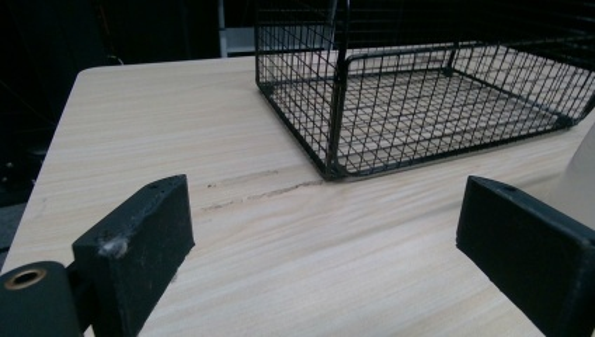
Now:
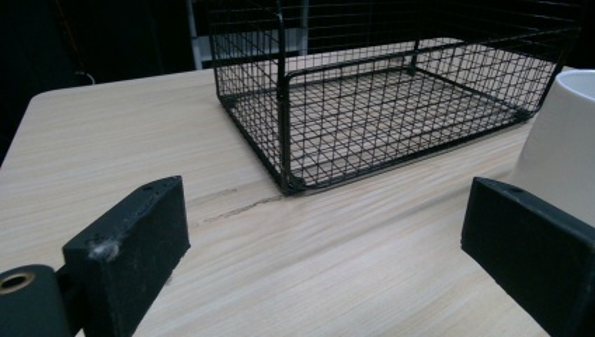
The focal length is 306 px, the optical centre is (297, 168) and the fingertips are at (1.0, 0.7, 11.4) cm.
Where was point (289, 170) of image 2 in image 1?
[335, 155]
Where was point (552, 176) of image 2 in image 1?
out of view
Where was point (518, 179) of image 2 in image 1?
[566, 184]
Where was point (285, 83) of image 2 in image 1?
[345, 66]
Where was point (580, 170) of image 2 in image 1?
out of view
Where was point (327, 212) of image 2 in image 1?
[368, 200]
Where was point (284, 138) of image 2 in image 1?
[334, 122]
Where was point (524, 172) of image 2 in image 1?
[573, 178]
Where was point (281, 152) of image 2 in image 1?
[329, 136]
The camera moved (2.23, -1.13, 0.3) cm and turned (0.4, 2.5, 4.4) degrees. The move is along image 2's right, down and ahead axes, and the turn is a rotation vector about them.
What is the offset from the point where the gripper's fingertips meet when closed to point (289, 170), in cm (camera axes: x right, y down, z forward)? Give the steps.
Same point in image 1: (335, 155)
Lens distortion: small
With the camera's turn undone = (335, 155) rotated by (-0.4, -2.5, -4.4) degrees = (320, 155)
Parallax in x = 320 - 289 = 31 px
Pixels from centre = 320 - 297 = 23 px
Depth = (focal length * move right - pixels from centre * move ahead) / parallax = (306 * 2.23 - 23 * 0.3) / 31 = (682.38 - 6.9) / 31 = 675.48 / 31 = 21.8 cm
Right of the camera = (x - centre x) * depth / focal length = (289 - 297) * 21.8 / 306 = -0.6 cm
Down from the camera = (y - centre y) * depth / focal length = (170 - 168) * 21.8 / 306 = 0.1 cm
From the fingertips = (right, down, depth) - fingertips = (-0.6, 0.1, 21.8) - (1.0, 0.7, 11.4) = (-1.6, -0.6, 10.4) cm
Between the fingers? no
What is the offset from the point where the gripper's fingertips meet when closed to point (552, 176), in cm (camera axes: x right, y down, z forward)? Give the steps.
Same point in image 1: out of view, so can't triangulate
Estimated depth ~ 16.8 cm
Right of the camera ~ 14.2 cm
Down from the camera ~ 0.4 cm
From the fingertips = (right, down, depth) - fingertips = (14.2, 0.4, 16.8) - (1.0, 0.7, 11.4) = (13.2, -0.3, 5.4) cm
Between the fingers? no
